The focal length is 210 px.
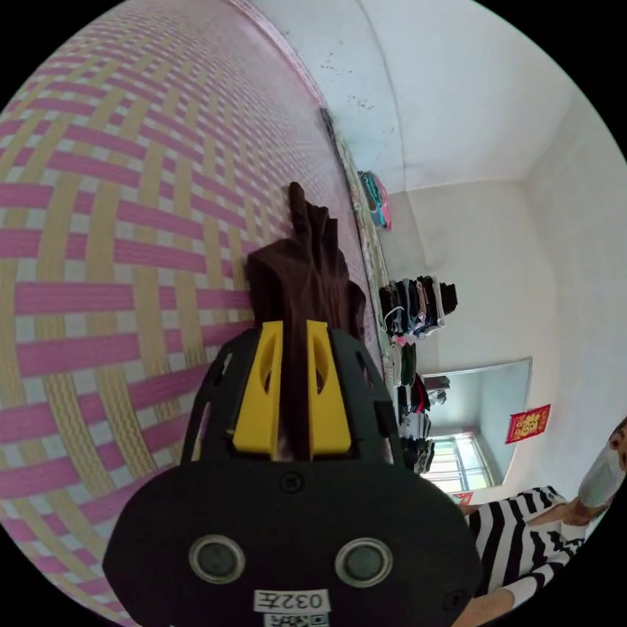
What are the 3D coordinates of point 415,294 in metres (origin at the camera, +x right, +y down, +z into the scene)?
(0.571, -0.109, 1.081)

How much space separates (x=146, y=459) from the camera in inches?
2.86

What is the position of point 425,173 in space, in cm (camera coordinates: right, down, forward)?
(123.8, -153.4, 177.8)

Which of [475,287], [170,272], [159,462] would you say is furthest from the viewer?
[475,287]

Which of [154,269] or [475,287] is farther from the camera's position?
[475,287]

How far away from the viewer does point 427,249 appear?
7.075 feet

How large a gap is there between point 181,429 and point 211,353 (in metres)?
0.058

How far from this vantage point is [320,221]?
13.87 inches

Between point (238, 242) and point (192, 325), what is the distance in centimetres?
9.7

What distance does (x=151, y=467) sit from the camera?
0.073 metres

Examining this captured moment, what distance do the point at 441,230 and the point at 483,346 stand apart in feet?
4.750

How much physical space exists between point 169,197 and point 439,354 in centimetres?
272.7

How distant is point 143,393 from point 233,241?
0.147 meters

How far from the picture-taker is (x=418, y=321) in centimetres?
109.6

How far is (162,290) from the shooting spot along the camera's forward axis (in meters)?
0.108

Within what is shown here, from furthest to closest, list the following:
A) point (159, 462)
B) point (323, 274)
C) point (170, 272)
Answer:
1. point (323, 274)
2. point (170, 272)
3. point (159, 462)

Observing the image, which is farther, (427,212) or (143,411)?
(427,212)

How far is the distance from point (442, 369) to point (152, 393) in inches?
109.06

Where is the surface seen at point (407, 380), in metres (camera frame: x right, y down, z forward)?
(0.564, 0.393, 1.116)

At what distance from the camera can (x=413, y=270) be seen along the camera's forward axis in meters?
2.263

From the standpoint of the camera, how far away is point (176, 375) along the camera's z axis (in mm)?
108

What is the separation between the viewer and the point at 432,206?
2048 millimetres

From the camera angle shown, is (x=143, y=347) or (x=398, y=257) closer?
(x=143, y=347)
